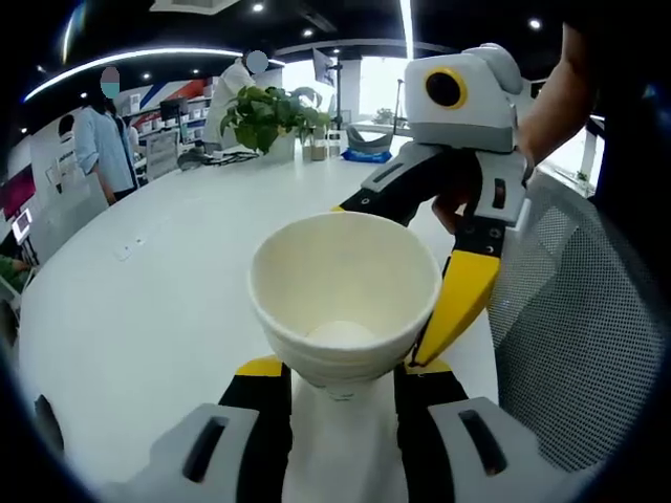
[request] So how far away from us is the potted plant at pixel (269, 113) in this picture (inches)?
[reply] 22.3 inches.
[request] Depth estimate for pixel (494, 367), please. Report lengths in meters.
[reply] 0.156 meters.
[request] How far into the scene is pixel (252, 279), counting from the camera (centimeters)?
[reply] 7.8 centimeters.
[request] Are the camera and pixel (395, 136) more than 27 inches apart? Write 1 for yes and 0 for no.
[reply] 1
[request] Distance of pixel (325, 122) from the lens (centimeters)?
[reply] 71.2 centimeters.
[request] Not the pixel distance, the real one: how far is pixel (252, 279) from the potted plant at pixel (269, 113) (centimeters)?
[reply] 68.0 centimeters.
